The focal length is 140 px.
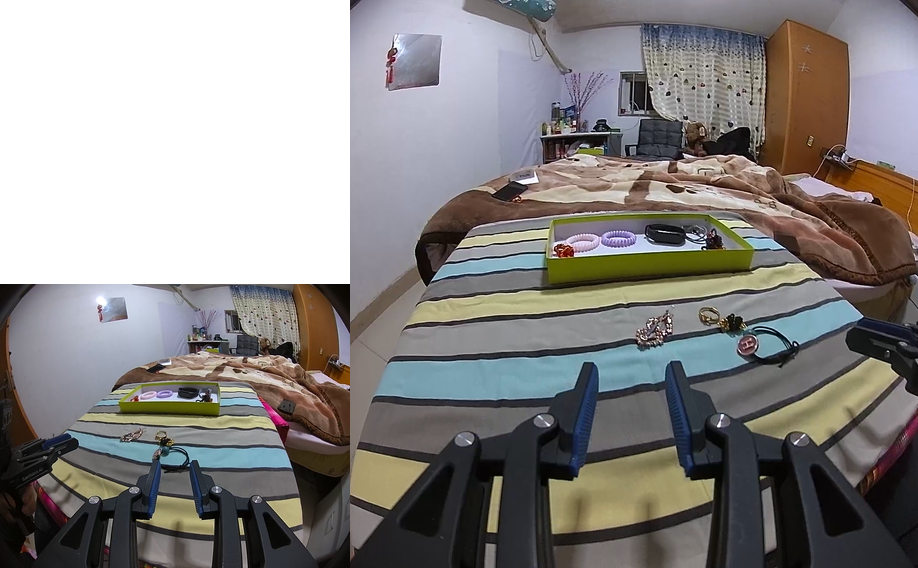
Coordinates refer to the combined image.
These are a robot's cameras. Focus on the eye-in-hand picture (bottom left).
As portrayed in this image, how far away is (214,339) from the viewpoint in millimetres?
2130

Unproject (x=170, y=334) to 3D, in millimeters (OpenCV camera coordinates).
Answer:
(-72, -1690, 1913)

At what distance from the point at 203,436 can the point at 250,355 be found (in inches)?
96.94

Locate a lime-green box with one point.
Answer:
(168,409)

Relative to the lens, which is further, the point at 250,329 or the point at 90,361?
the point at 250,329

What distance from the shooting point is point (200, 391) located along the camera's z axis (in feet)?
1.330

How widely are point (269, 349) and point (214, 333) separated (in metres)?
1.206

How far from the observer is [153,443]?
0.255 m

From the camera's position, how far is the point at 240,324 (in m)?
1.758

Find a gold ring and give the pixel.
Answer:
[161,434]

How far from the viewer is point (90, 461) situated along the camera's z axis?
22.6 cm

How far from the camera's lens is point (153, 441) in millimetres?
259

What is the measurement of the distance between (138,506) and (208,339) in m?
3.048

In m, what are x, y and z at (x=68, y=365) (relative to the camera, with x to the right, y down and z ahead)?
(-1.172, -0.723, 1.006)

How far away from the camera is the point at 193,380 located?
69.1 centimetres

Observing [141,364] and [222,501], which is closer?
[222,501]

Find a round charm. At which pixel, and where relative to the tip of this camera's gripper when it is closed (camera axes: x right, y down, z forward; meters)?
(165,451), offset (-0.016, -0.002, 0.097)

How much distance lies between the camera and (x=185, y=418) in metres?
0.306

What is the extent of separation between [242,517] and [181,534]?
0.303 ft

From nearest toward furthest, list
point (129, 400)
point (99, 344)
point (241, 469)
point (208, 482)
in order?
point (208, 482)
point (241, 469)
point (129, 400)
point (99, 344)
